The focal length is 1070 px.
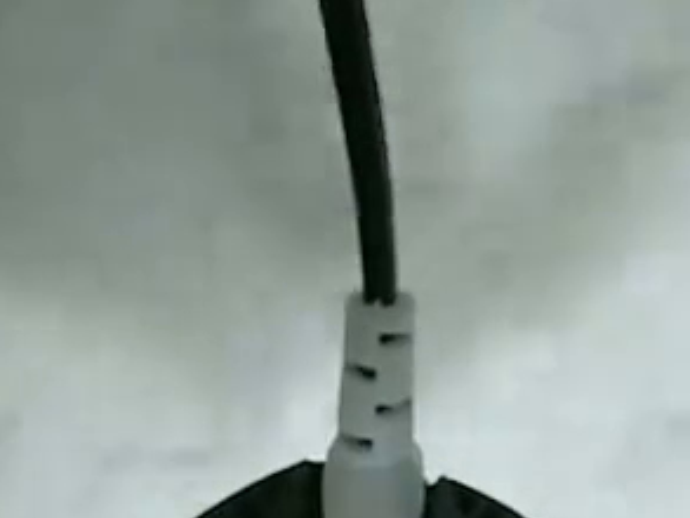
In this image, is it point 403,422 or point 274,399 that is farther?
point 274,399

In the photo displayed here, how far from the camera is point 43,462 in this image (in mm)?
153

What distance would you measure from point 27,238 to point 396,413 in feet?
0.175

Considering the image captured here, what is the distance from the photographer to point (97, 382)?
14.7 cm

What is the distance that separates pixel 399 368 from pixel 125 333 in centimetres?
4.1

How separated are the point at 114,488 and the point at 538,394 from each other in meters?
0.062

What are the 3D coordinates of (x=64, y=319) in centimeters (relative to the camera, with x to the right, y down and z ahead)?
(-3.7, 0.8, 14.3)

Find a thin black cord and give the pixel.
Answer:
(349, 85)

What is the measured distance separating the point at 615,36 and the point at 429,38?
0.021 m

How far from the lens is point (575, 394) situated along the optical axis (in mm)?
141

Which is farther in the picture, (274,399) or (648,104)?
(274,399)

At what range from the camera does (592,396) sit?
0.141m

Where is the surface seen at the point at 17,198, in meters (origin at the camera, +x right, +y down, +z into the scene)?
(-0.041, -0.007, 0.137)

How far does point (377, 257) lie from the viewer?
0.120 meters

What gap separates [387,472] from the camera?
121mm

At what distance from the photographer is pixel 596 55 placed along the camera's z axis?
0.123m

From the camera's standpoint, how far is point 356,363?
12.2 centimetres
